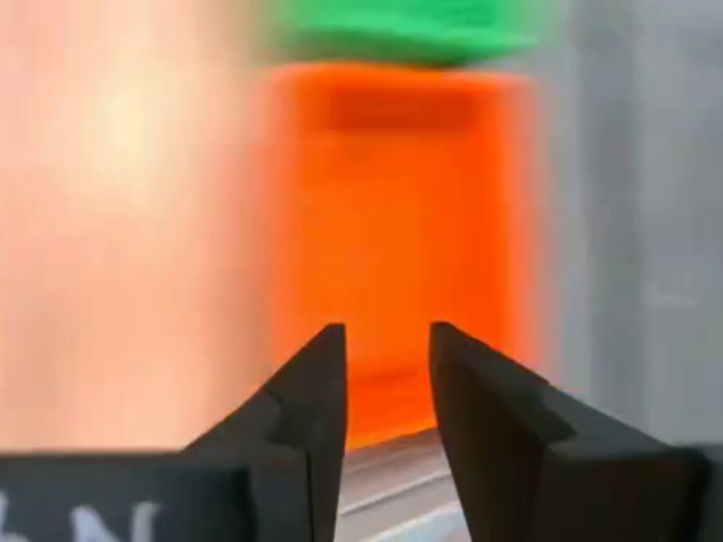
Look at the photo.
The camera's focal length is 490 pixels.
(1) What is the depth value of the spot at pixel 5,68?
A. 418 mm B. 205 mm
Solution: B
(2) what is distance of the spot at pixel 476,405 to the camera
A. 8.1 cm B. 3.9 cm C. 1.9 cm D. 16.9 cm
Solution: A
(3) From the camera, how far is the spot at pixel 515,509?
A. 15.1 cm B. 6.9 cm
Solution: B
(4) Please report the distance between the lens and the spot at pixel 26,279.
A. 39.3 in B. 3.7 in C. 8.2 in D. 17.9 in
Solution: C
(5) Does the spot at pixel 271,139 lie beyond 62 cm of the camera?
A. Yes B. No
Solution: B
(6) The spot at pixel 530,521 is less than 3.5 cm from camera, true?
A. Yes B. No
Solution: B
